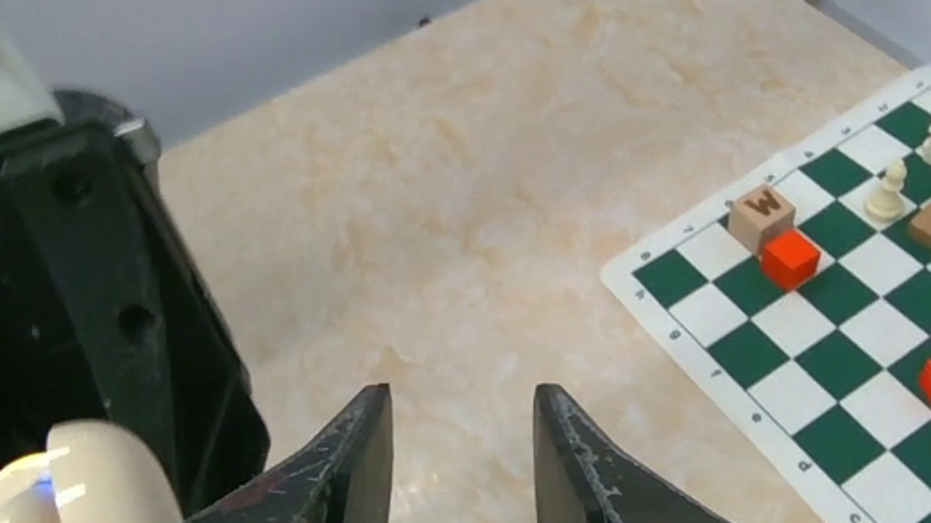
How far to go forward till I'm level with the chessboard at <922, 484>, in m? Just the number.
0.11

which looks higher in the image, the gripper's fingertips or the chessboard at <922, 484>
the gripper's fingertips

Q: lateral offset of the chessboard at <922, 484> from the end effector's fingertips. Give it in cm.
24 to the right

